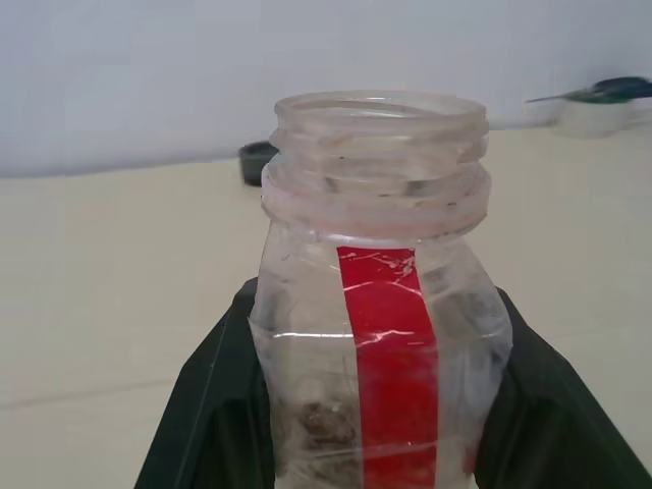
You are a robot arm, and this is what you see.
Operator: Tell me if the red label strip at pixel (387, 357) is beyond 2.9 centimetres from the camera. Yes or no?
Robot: yes
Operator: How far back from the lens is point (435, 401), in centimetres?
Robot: Maybe 6.0 centimetres.
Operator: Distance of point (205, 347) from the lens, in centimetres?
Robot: 7.0 centimetres from the camera.
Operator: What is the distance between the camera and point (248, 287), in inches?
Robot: Estimated at 3.1 inches.
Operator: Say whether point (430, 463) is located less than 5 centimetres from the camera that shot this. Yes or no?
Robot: no
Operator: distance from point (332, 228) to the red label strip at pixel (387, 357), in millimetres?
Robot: Around 23 millimetres.
